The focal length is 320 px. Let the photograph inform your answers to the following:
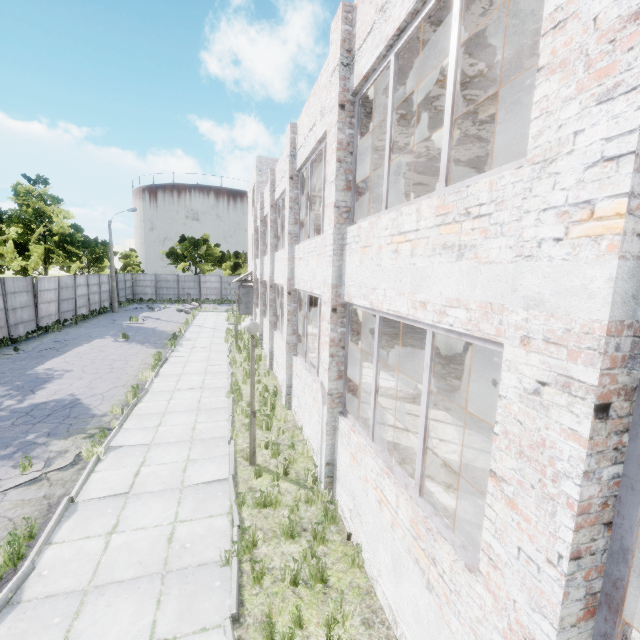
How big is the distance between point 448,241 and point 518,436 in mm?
1801

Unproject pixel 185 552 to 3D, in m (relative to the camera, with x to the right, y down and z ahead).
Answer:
(-2.20, 3.81, 5.24)

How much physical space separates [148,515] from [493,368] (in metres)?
11.8

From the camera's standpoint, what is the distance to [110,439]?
8367 mm

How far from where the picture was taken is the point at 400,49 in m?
4.17

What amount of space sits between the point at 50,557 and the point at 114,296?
31794 mm

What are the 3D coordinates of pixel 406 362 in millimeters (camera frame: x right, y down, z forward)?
(3421, 1681, 12656)

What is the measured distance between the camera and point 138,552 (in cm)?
521

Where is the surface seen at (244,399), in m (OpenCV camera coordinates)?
(-2.72, 2.86, 11.53)

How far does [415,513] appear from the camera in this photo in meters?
3.67

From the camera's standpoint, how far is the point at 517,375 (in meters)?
2.12

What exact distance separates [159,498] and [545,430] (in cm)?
707

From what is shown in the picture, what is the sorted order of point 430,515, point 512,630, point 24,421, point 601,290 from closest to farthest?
point 601,290 → point 512,630 → point 430,515 → point 24,421

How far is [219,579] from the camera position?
4801 mm

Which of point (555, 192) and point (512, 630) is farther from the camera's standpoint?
point (512, 630)

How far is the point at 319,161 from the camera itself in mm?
9625

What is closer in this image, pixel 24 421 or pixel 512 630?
pixel 512 630

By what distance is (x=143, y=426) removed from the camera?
30.6 feet

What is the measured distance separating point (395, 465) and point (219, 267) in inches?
1959

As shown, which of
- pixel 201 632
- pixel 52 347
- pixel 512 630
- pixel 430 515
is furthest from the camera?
pixel 52 347

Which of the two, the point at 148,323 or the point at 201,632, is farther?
the point at 148,323

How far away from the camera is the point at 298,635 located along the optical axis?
13.4 ft

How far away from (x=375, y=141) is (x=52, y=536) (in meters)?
10.5
